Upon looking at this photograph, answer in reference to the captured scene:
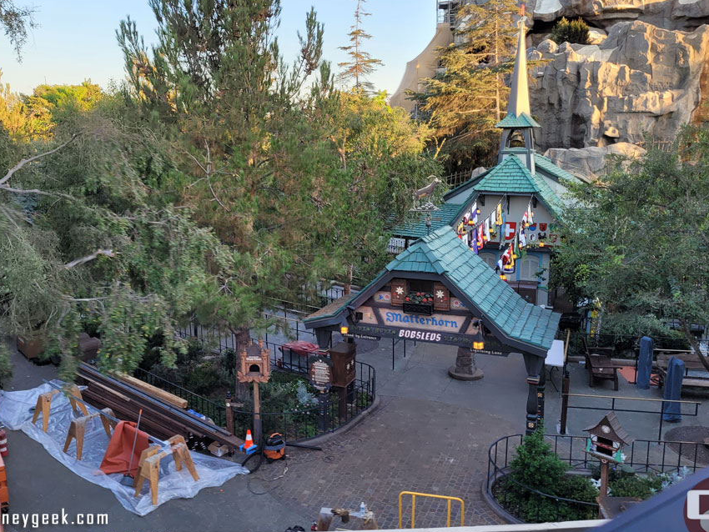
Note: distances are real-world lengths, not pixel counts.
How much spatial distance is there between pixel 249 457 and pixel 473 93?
36.4 meters

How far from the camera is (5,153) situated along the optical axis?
11835mm

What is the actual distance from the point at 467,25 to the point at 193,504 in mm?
47123

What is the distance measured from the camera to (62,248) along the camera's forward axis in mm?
13755

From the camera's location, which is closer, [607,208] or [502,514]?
[502,514]

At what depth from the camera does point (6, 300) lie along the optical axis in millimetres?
11222

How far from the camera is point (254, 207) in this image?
12.9m

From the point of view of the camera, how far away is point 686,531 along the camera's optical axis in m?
1.38

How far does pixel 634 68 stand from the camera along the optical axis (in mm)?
41945

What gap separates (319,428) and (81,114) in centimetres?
951

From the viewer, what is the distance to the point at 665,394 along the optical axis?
15.2m

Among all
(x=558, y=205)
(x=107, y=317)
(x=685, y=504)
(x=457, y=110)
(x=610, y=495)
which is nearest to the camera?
(x=685, y=504)

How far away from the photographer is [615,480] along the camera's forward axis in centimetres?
1139

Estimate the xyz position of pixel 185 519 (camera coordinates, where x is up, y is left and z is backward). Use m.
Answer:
(-4.62, 3.08, -10.82)

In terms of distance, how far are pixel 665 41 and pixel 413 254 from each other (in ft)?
124

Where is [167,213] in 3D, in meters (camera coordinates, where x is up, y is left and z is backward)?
(0.94, 3.37, -10.50)

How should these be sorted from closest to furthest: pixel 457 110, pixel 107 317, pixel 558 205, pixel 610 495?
1. pixel 107 317
2. pixel 610 495
3. pixel 558 205
4. pixel 457 110

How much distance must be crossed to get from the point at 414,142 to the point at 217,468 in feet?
85.3

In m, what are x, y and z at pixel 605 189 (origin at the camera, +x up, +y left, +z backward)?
(1.97, -6.43, -15.29)

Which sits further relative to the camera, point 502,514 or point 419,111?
point 419,111

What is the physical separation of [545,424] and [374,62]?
59.8m

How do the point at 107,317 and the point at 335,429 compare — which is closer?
the point at 107,317

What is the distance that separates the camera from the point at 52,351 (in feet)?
30.6
